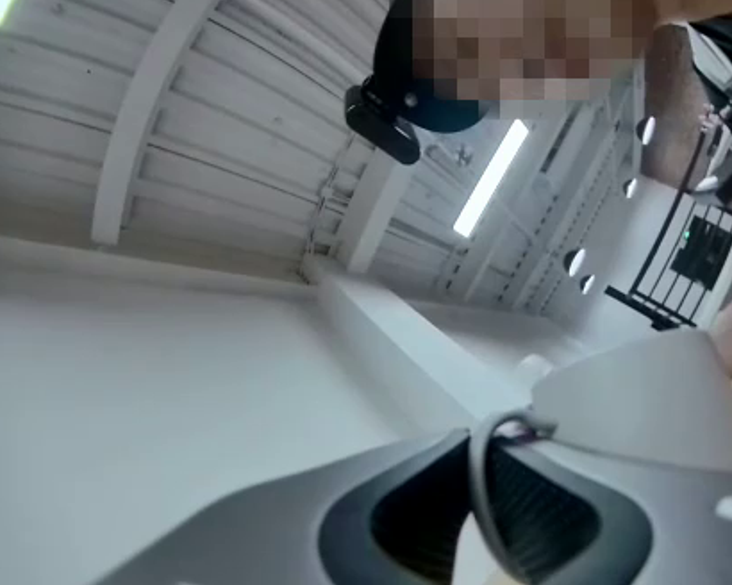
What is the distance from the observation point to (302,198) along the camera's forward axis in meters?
1.962

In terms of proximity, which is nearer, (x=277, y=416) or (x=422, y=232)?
(x=277, y=416)

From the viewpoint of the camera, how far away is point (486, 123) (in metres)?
2.346

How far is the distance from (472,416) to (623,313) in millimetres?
4833

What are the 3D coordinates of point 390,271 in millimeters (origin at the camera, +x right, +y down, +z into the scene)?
(240, -212, 2788)

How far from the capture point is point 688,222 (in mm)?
2552

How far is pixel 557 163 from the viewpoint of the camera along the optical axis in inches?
117.41

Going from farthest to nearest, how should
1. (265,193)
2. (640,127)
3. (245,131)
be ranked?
1. (640,127)
2. (265,193)
3. (245,131)

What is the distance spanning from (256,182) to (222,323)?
0.918m

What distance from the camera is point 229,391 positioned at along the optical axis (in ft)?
3.406

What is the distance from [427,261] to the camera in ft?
9.873

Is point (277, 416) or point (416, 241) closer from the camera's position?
point (277, 416)

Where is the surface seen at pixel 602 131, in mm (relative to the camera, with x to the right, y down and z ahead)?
(3531, -2746, 2808)

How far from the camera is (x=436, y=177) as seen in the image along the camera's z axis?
245.3cm

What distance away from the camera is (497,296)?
166.97 inches

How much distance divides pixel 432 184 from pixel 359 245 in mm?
1079

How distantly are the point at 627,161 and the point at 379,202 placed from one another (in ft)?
17.279

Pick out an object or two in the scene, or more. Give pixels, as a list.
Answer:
- mug (661, 400)
